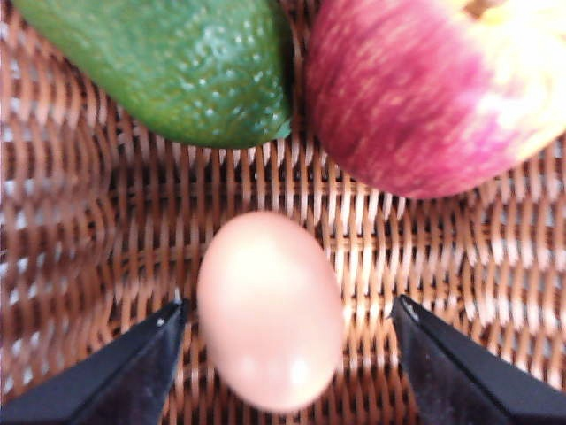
Operator: Give the depth of the egg @ 270,310 relative to the camera. Roughly is fine.
Robot: 109 millimeters.
Operator: The bumpy green fruit @ 178,72 nearer to the lens than the spot at pixel 188,385?
Robot: Yes.
Operator: Give the depth of the spot at pixel 251,215 relative to the camera. Roughly is fine.
Robot: 120 millimeters.
Operator: Which one is more distant from the lens: the spot at pixel 104,71 or the spot at pixel 207,160?
Robot: The spot at pixel 207,160.
